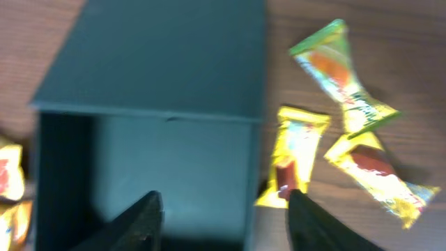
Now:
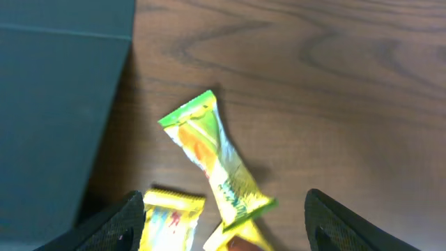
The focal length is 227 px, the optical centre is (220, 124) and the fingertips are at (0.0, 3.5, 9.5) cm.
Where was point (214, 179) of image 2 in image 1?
[347, 91]
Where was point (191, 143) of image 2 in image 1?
[322, 64]
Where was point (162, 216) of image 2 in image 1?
[297, 125]
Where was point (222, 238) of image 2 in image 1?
[346, 146]
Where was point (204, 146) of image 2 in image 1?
[337, 64]
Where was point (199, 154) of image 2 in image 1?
[332, 72]
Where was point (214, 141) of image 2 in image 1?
[348, 60]
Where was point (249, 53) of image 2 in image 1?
out of view
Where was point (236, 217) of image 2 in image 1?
[365, 123]
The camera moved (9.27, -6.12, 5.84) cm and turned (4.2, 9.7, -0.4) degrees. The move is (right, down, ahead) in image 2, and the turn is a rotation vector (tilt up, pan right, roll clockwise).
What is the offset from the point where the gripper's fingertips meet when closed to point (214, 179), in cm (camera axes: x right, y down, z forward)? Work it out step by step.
Match in image 1: (347, 91)
Lens distortion: small
Corrected for the turn = (347, 91) rotated by (-4.2, -9.7, 0.4) degrees = (300, 110)
Parallax in x = 300 - 214 = 86 px
Pixels from centre = 300 - 220 = 80 px
Depth = (focal length · move right - pixels from centre · move ahead) / parallax = (227 · 9.27 - 80 · 5.84) / 86 = (2104.29 - 467.2) / 86 = 1637.09 / 86 = 19.0 cm
Right of the camera = (x - centre x) · depth / focal length = (214 - 220) · 19.0 / 227 = -0.5 cm
Down from the camera = (y - centre y) · depth / focal length = (179 - 124) · 19.0 / 227 = 4.6 cm
From the fingertips = (right, down, depth) - fingertips = (-0.5, 4.6, 19.0) - (0.0, 3.5, 9.5) = (-0.5, 1.1, 9.5) cm
Between the fingers? no
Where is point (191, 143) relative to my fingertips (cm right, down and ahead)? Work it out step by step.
Match in image 1: (322, 64)
Lens distortion: small
Corrected for the turn = (322, 64) rotated by (-4.2, -9.7, 0.4) degrees = (278, 85)
Parallax in x = 278 - 191 = 87 px
Pixels from centre = 278 - 220 = 58 px
Depth = (focal length · move right - pixels from centre · move ahead) / parallax = (227 · 9.27 - 58 · 5.84) / 87 = (2104.29 - 338.72) / 87 = 1765.57 / 87 = 20.3 cm
Right of the camera = (x - centre x) · depth / focal length = (191 - 220) · 20.3 / 227 = -2.6 cm
Down from the camera = (y - centre y) · depth / focal length = (143 - 124) · 20.3 / 227 = 1.7 cm
From the fingertips = (right, down, depth) - fingertips = (-2.6, 1.7, 20.3) - (0.0, 3.5, 9.5) = (-2.6, -1.8, 10.8) cm
Between the fingers? no
